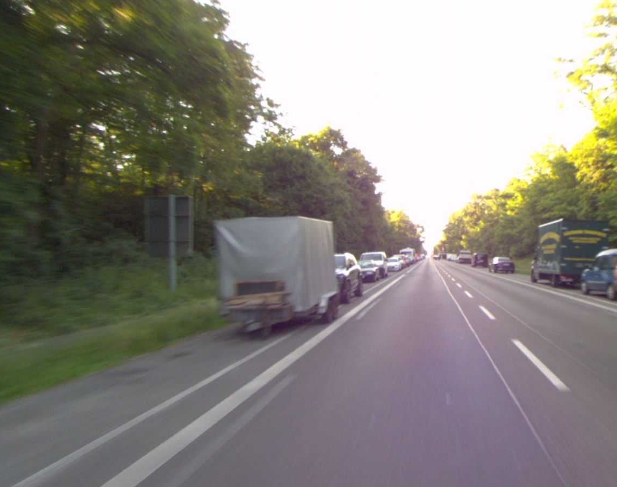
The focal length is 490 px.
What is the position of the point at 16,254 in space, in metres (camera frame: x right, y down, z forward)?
(-10.03, 0.47, 20.99)

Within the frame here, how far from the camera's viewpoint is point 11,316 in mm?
14599

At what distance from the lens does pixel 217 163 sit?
2909 cm

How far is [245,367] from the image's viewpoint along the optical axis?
26.7 feet

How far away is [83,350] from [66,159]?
1820 centimetres

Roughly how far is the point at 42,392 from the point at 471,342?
648cm

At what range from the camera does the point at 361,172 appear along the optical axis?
216 ft

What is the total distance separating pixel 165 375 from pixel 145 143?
27.8 ft

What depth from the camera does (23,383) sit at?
7615 mm

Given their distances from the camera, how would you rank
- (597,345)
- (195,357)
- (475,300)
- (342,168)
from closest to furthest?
1. (597,345)
2. (195,357)
3. (475,300)
4. (342,168)

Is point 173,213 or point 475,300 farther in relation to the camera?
point 173,213

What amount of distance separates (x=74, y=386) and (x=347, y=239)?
5175 centimetres

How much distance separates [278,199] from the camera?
37153 millimetres

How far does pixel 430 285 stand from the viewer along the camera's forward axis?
80.8 feet

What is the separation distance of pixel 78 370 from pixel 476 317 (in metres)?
8.27

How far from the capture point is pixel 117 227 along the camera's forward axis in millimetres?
33429

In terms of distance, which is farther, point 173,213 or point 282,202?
point 282,202

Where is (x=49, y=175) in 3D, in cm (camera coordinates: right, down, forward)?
(-964, -262, 2263)

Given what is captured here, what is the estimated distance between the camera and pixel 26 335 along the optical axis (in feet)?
46.2

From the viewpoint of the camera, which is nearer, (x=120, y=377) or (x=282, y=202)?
(x=120, y=377)

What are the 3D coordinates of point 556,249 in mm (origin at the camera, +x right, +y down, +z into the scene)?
(11424, 253, 20693)

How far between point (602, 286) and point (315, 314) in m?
10.7

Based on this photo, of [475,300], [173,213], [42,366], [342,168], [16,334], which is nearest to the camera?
[42,366]
